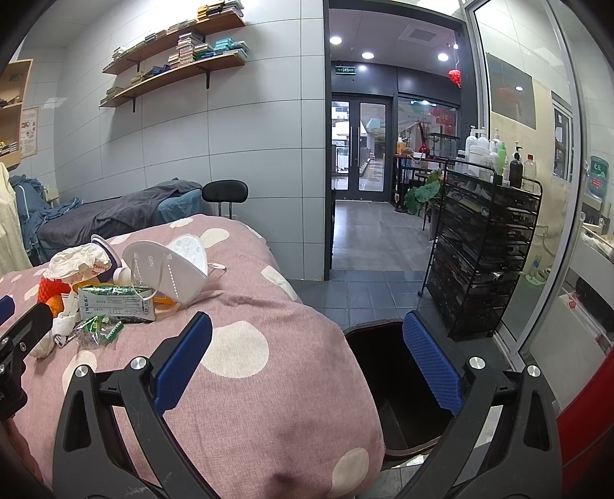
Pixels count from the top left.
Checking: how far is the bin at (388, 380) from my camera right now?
55.3 centimeters
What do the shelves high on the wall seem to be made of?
They seem to be made of wood.
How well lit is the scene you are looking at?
Brightly and fairly evenly lit
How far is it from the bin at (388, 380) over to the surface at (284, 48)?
166.7 centimeters
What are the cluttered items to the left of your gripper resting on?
They are resting on a pinkish cloth with large cream polka dots.
